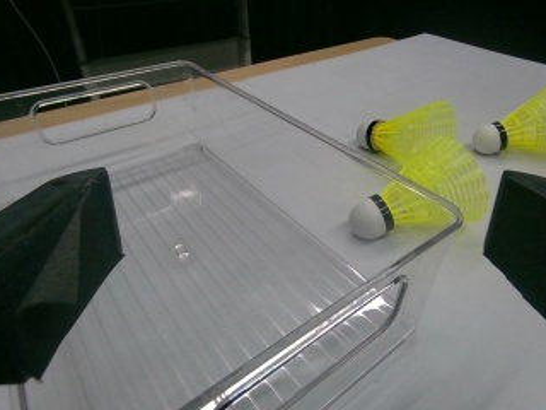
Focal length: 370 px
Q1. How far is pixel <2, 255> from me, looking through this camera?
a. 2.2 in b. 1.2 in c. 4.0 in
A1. a

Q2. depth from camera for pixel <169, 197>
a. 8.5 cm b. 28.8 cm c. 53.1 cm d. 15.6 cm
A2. b

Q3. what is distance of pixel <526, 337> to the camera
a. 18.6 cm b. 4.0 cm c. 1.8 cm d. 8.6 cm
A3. a

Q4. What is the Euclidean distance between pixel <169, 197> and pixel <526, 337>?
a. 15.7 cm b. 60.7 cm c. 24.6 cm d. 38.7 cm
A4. c

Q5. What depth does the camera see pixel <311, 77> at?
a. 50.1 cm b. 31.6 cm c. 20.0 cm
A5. a

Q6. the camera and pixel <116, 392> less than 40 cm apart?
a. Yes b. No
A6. a

